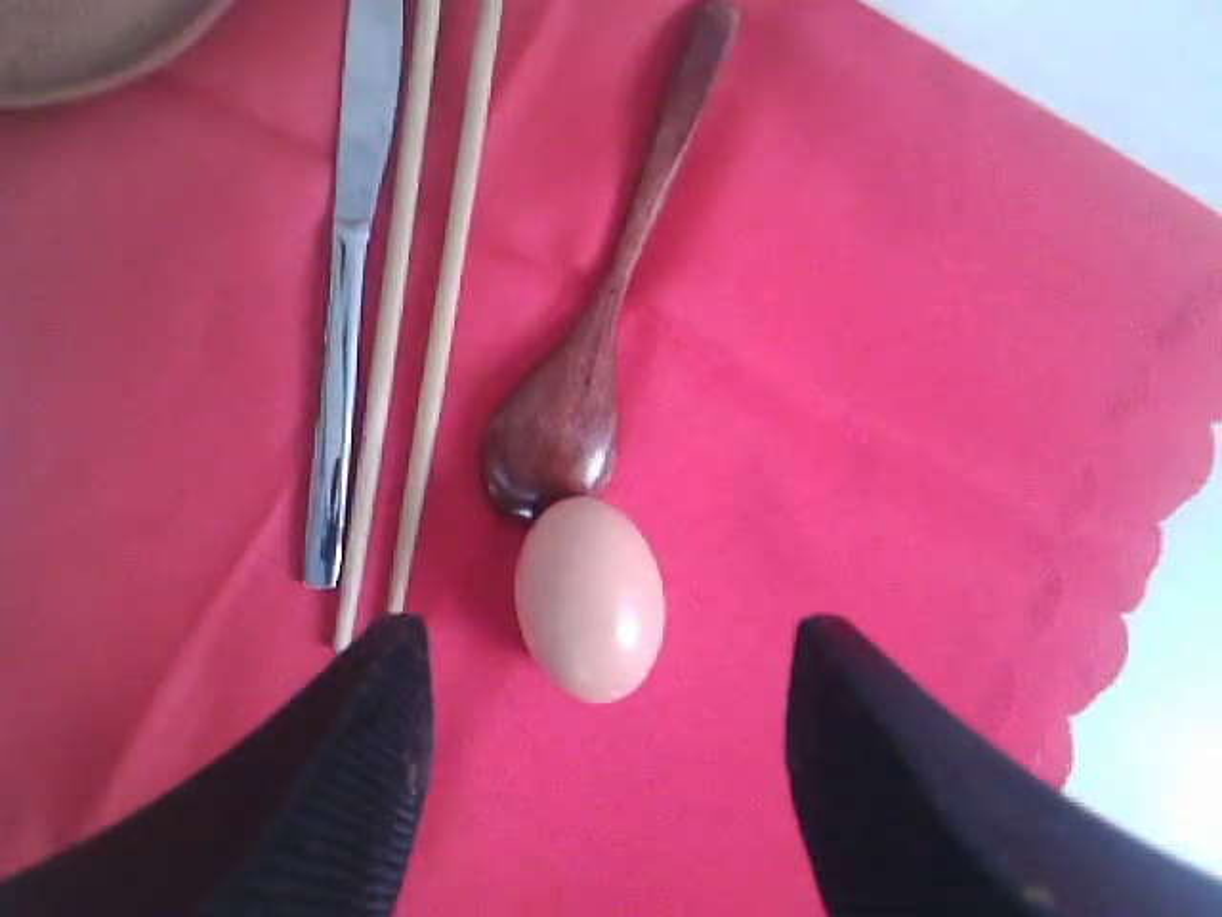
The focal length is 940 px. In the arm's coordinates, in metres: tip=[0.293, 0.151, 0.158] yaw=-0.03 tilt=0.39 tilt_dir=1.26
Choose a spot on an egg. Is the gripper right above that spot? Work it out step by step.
Egg: pixel (587, 577)
Where the gripper would land: (543, 552)
Gap right in the picture ~ 0.012 m
Gap up in the picture ~ -0.007 m
Picture right, in the arm's axes = (cos(yaw), sin(yaw)) = (cos(-0.03), sin(-0.03)) = (1.000, -0.030)
Picture up, in the arm's axes = (-sin(yaw), cos(yaw)) = (0.030, 1.000)
Move = gap right * picture right + gap up * picture up = 0.012 * (1.000, -0.030) + (-0.007) * (0.030, 1.000) = (0.012, -0.007) m
Target = tip + move = (0.293, 0.151) + (0.012, -0.007) = (0.305, 0.144) m
Distance to move = sqrt(0.012**2 + (-0.007)**2) = 0.014 m
Lined up (within 0.02 m)? 0.014 < 0.02, so yes
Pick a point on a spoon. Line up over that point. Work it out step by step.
Spoon: pixel (548, 447)
Where the gripper would land: (543, 552)
Gap right in the picture ~ 0.003 m
Gap up in the picture ~ 0.028 m
Picture right, in the arm's axes = (cos(yaw), sin(yaw)) = (cos(-0.03), sin(-0.03)) = (1.000, -0.030)
Picture up, in the arm's axes = (-sin(yaw), cos(yaw)) = (0.030, 1.000)
Move = gap right * picture right + gap up * picture up = 0.003 * (1.000, -0.030) + 0.028 * (0.030, 1.000) = (0.004, 0.028) m
Target = tip + move = (0.293, 0.151) + (0.004, 0.028) = (0.297, 0.179) m
Distance to move = sqrt(0.004**2 + 0.028**2) = 0.028 m
Already lined up (within 0.02 m)? 0.028 >= 0.02, so no
